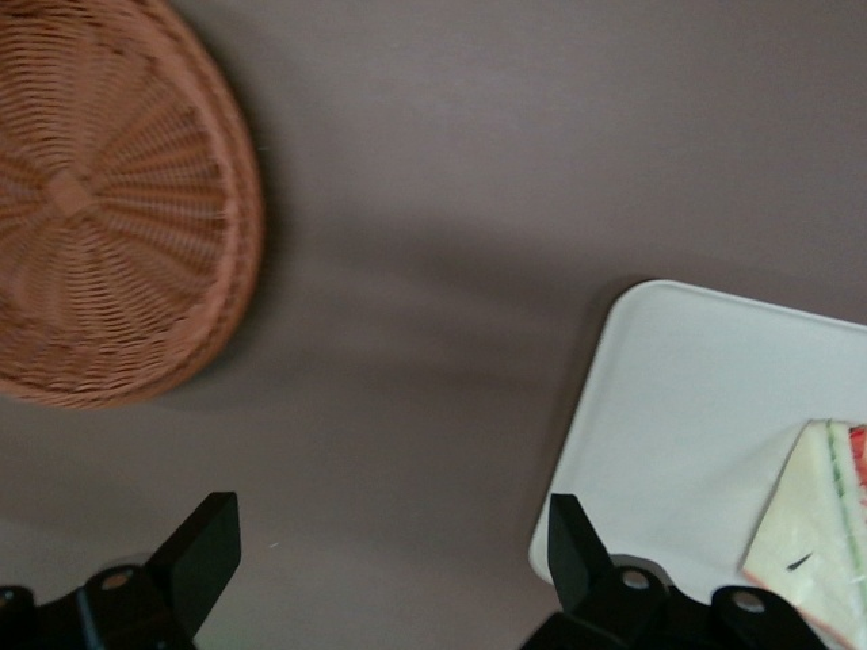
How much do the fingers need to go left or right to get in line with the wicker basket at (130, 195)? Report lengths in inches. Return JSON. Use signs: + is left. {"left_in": 7.9}
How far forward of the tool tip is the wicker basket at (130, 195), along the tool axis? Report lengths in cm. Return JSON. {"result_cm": 22.3}
